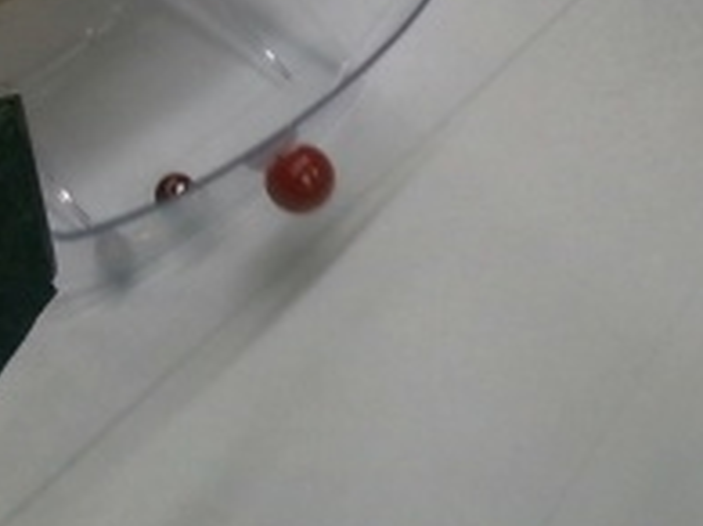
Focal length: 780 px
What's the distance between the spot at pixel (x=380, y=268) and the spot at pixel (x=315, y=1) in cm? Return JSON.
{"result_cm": 9.9}

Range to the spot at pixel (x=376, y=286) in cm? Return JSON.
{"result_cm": 21.2}

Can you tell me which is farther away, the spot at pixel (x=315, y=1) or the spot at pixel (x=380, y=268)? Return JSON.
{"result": "spot at pixel (x=315, y=1)"}

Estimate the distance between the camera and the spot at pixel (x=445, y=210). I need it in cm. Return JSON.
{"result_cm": 22.7}

